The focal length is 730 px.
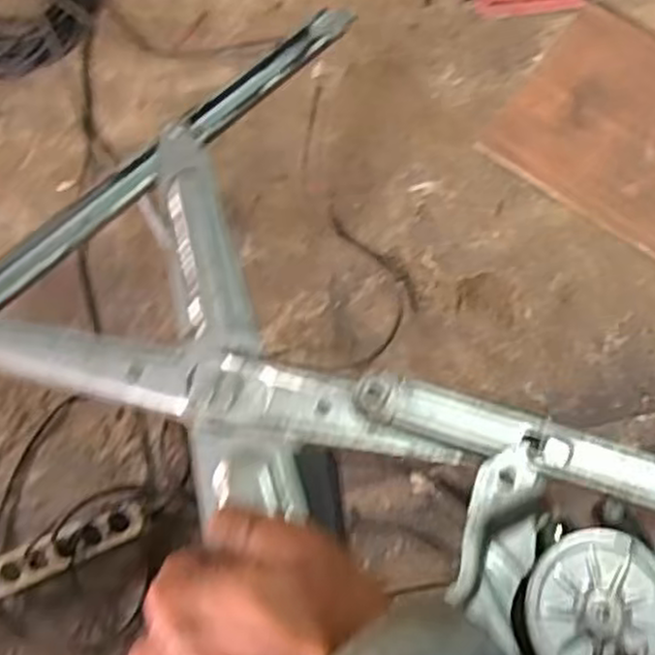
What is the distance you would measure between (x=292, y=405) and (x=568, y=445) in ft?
0.403

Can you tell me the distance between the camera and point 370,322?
51.30 inches

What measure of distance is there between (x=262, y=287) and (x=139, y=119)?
49.0 centimetres

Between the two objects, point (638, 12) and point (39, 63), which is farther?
point (39, 63)

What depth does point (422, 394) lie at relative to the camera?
1.060ft

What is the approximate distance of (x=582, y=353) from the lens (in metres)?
1.227

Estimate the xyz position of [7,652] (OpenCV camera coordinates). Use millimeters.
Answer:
(-484, 495, 1228)

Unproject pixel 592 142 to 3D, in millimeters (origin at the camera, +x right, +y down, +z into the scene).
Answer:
(505, -352, 1334)

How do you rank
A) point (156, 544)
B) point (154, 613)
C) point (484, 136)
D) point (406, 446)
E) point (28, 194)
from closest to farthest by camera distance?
point (154, 613) < point (406, 446) < point (156, 544) < point (484, 136) < point (28, 194)

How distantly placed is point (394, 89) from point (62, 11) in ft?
2.451

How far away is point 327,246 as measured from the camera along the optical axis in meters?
1.366

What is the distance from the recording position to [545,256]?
129.5 centimetres

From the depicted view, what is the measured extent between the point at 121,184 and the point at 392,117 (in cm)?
110.0

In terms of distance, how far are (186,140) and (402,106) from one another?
3.639ft

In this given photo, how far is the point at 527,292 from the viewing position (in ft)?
4.202

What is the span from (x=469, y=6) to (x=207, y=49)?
1.849ft

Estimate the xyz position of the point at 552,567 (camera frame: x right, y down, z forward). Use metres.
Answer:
(0.090, 0.095, 0.288)

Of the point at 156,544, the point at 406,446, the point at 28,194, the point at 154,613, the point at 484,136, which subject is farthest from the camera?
the point at 28,194

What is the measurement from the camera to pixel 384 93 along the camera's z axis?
1.458 metres

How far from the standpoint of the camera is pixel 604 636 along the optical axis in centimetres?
27.8

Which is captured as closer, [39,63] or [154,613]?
[154,613]

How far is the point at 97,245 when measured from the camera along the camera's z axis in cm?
147.4

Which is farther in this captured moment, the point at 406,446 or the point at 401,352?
the point at 401,352
